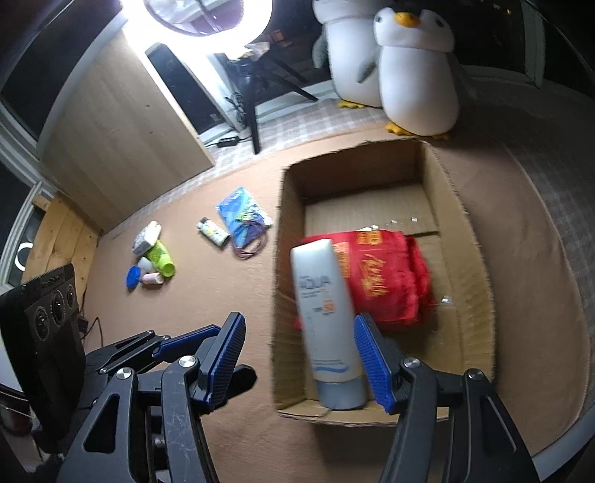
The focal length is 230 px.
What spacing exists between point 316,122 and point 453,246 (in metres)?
0.35

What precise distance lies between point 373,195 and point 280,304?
0.17 meters

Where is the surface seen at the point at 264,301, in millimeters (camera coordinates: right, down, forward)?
(-40, 52, 270)

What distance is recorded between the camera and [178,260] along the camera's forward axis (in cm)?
36.6

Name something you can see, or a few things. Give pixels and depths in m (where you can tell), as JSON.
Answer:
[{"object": "blue pouch", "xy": [242, 208], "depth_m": 0.342}, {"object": "cardboard box", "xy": [472, 260], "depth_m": 0.150}, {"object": "cable", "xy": [249, 238]}, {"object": "red packet", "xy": [387, 275], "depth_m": 0.178}, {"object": "small tube", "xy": [213, 230], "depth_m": 0.343}, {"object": "green bottle", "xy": [160, 256], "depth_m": 0.366}]

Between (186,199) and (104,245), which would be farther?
(104,245)

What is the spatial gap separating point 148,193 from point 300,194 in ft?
1.54

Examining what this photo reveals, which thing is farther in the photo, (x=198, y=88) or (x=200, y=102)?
(x=200, y=102)

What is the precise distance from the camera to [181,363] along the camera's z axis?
0.239ft

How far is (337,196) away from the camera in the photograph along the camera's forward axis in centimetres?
28.4

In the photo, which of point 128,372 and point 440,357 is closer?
point 128,372

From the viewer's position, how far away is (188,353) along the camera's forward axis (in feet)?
0.52

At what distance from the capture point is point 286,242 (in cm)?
23.0

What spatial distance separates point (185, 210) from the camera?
42.3 cm

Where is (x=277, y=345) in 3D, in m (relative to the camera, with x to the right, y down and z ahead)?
(-0.017, 0.072, 0.177)

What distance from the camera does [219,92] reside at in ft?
1.28

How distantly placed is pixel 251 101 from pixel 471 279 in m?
0.43

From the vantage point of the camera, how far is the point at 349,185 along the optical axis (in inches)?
10.82
